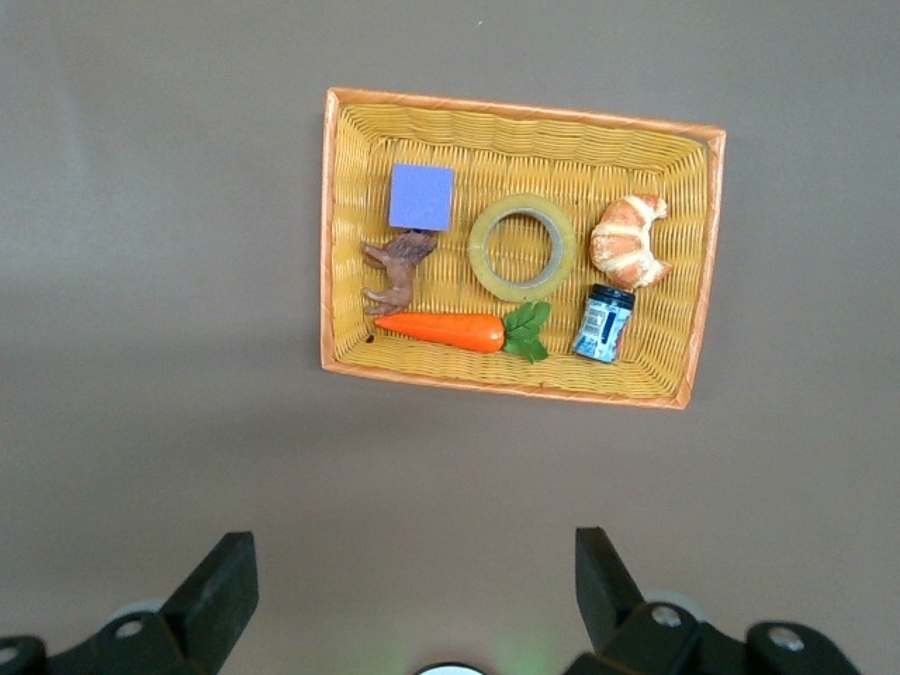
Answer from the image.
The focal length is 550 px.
Prompt: If image x increased to the left instead, would the x of the cube seen at (419, 189) minus the x of the croissant be positive or negative?
1) negative
2) positive
Response: 2

Prompt: An arrow drawn on the photo from the croissant to the cube seen at (419, 189) points which way horizontally, left or right?
1) right
2) left
Response: 2

Prompt: If someone assumed the cube seen at (419, 189) was exactly as large as the yellow tray seen at (577, 158), would they overestimate or underestimate the size of the cube seen at (419, 189)?
1) underestimate
2) overestimate
Response: 2

